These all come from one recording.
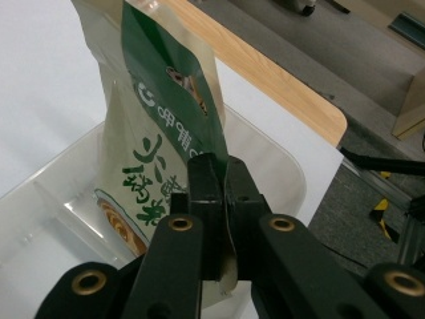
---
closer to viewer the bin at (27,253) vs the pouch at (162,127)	the pouch
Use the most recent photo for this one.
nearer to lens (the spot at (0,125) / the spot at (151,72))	the spot at (151,72)
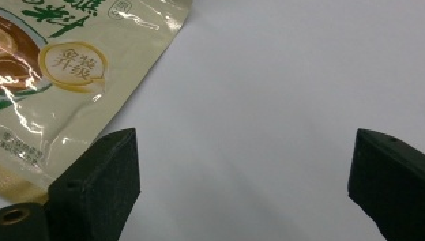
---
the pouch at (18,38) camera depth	13.3 cm
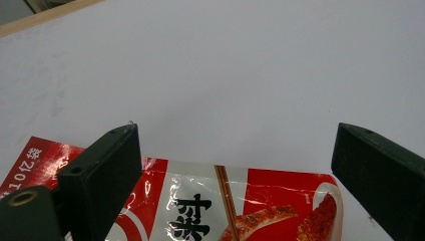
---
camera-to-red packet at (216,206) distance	13.6 cm
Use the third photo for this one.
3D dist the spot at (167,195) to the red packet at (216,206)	3.5 cm
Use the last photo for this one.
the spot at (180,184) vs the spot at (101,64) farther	the spot at (101,64)
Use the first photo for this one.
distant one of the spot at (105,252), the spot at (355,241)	the spot at (355,241)
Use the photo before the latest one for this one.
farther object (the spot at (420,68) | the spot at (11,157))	the spot at (420,68)
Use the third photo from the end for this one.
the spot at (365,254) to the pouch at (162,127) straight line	114.9 cm
